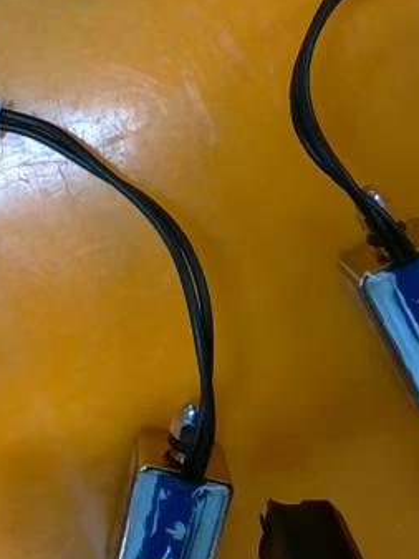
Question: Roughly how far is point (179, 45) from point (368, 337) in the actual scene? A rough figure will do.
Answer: I'd say 2 inches.

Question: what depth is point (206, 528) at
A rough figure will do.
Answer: Point (206, 528) sits about 4 inches away.

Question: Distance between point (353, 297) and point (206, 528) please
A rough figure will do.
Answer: Approximately 2 inches.

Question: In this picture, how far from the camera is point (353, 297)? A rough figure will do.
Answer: Looks like 5 inches.

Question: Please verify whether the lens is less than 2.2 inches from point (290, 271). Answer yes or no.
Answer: no

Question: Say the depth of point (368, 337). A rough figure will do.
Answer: About 5 inches from the camera.

